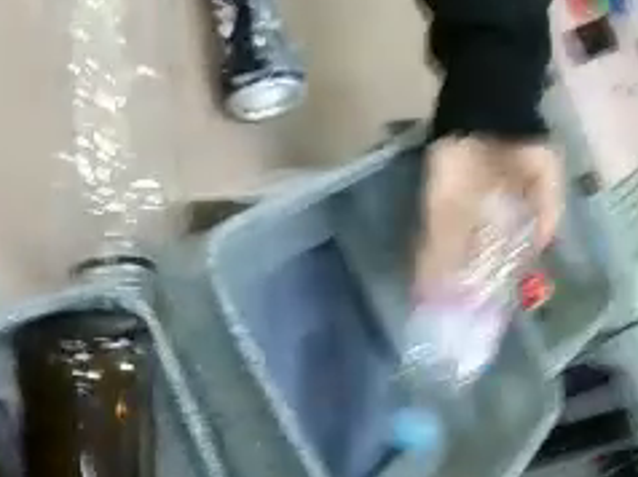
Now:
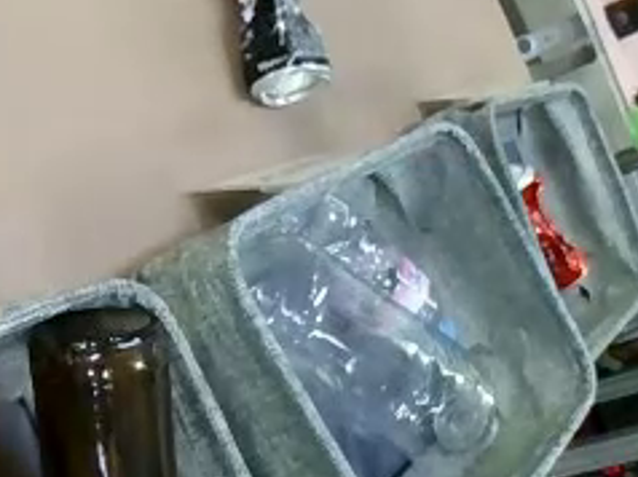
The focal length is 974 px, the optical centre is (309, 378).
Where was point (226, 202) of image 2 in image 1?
[202, 212]
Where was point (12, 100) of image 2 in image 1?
out of view
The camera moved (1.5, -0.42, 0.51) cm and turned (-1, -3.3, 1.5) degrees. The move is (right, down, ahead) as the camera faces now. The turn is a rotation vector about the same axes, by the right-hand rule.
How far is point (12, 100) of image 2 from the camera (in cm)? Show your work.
Same point in image 1: out of view, so can't triangulate
Estimated depth ≈ 47.3 cm
